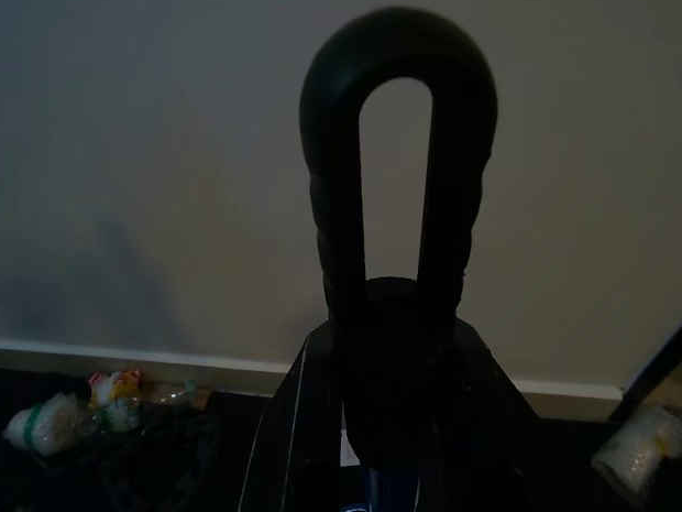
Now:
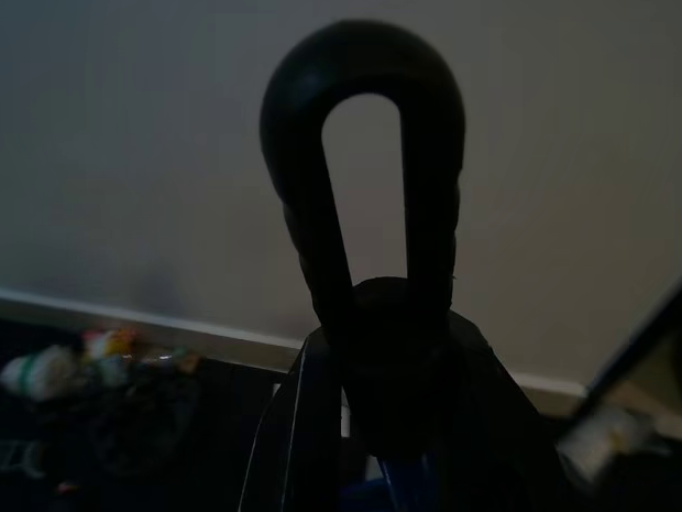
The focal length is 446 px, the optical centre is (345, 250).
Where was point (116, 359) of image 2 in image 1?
[124, 402]
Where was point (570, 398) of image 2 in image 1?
[603, 401]
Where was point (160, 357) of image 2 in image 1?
[170, 395]
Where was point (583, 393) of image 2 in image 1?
[618, 396]
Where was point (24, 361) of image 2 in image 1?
[30, 414]
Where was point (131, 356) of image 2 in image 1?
[139, 397]
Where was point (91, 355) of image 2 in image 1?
[98, 400]
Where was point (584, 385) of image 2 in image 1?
[619, 388]
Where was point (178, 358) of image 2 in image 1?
[190, 394]
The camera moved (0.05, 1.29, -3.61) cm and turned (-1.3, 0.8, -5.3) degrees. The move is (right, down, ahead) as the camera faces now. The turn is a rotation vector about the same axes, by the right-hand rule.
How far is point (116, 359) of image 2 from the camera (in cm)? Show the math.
In image 1: (124, 402)
Lens distortion: small
Corrected for the turn = (124, 402) rotated by (1.3, -0.8, 5.3) degrees = (105, 371)
Disparity in y = 371 − 359 = 12 px
Pixels from centre = 371 − 250 = 121 px
Depth = (focal length × move down − pixels from centre × move ahead) ÷ disparity = (446 × 1.29 − 121 × (-3.61)) ÷ 12 = (575.34 − (-436.81)) ÷ 12 = 1012.15 ÷ 12 = 84.3 cm
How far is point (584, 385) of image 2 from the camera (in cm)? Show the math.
In image 1: (619, 388)
Lens distortion: small
Corrected for the turn = (619, 388) rotated by (1.3, -0.8, 5.3) degrees = (595, 400)
Disparity in y = 400 − 385 = 15 px
Pixels from centre = 400 − 250 = 150 px
Depth = (focal length × move down − pixels from centre × move ahead) ÷ disparity = (446 × 1.29 − 150 × (-3.61)) ÷ 15 = (575.34 − (-541.5)) ÷ 15 = 1116.84 ÷ 15 = 74.5 cm
